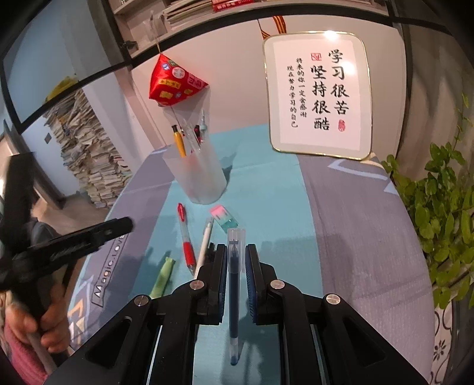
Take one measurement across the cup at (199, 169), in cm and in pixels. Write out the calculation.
Real size ≈ 7.0 cm
Edge pixels: (177, 182), (218, 159)
Size in pixels = sqrt((218 - 177)^2 + (182 - 159)^2) = 47 px
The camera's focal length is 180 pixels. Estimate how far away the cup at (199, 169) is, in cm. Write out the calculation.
Depth = focal length * real size / size in pixels = 180 * 7.0 / 47 = 26.8 cm
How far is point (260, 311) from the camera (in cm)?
6.6
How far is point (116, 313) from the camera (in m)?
0.189
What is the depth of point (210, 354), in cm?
13.9
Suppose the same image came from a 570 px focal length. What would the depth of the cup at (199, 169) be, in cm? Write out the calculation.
Depth = focal length * real size / size in pixels = 570 * 7.0 / 47 = 84.9 cm
